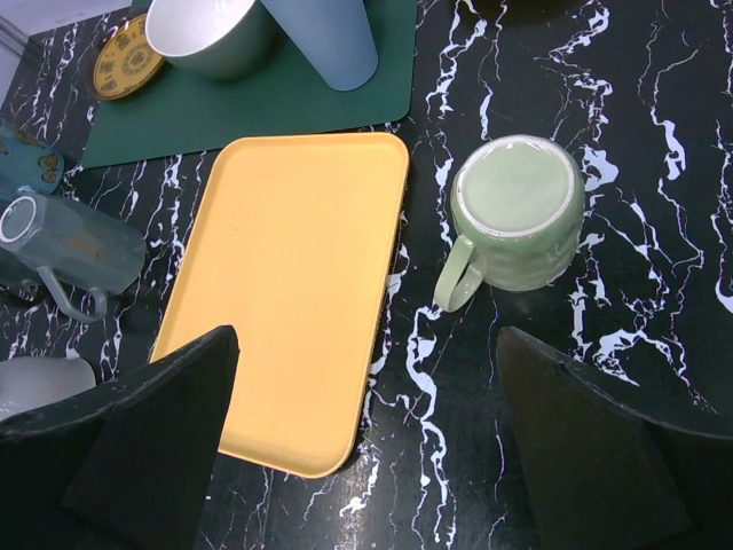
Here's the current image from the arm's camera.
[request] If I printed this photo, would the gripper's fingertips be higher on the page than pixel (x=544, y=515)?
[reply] Yes.
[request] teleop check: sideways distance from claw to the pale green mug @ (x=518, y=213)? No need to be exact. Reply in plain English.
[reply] 9cm right, roughly.
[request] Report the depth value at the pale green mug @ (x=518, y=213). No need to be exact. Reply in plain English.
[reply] 27cm or so.
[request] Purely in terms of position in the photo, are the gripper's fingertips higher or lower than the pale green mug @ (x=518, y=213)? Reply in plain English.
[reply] In the photo, the gripper's fingertips appear lower than the pale green mug @ (x=518, y=213).
